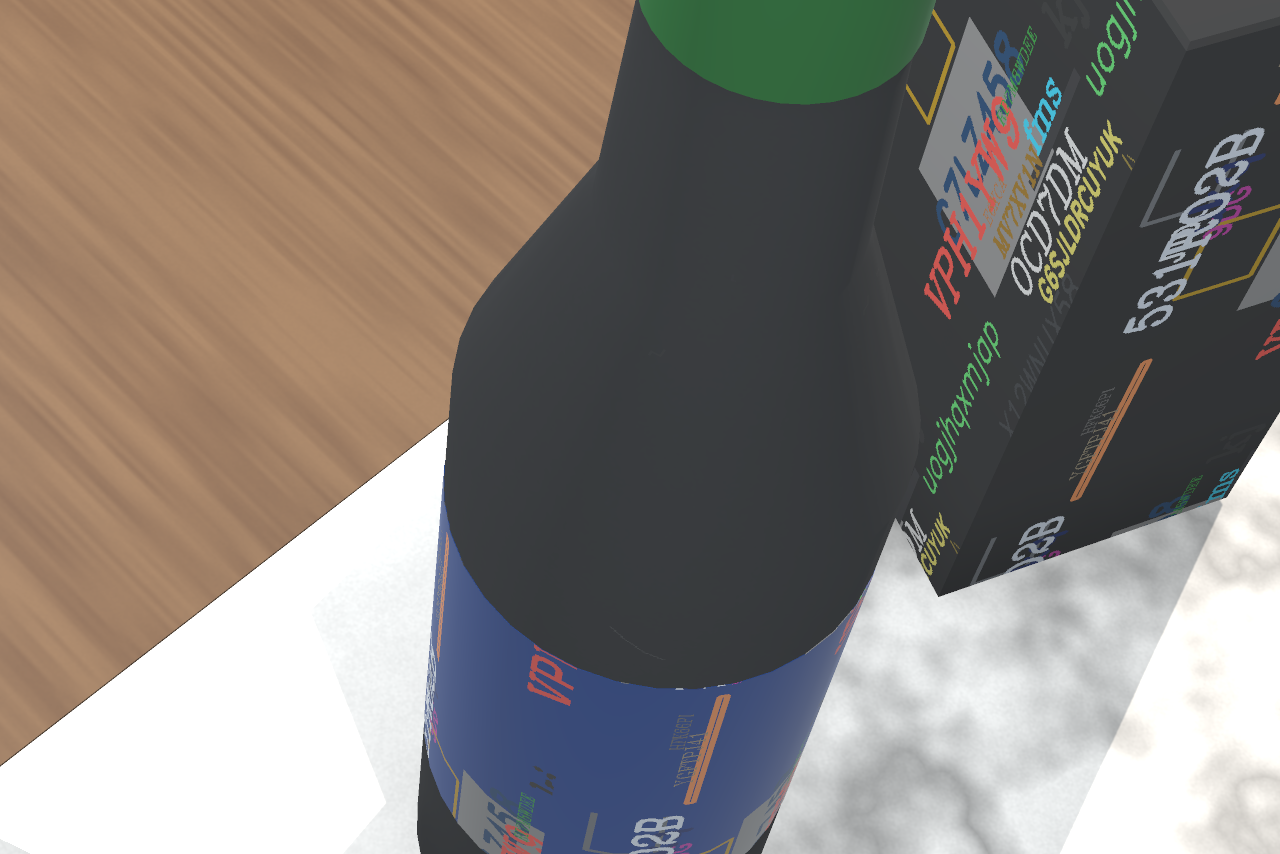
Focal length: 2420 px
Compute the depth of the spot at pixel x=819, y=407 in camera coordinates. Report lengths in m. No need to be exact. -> 0.28 m
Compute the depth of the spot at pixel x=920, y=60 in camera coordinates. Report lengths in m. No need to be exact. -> 0.40 m
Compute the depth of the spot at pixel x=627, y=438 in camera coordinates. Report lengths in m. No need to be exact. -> 0.28 m
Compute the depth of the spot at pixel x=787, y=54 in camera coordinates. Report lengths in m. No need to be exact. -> 0.23 m
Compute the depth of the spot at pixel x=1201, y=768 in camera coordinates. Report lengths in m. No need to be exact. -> 0.44 m
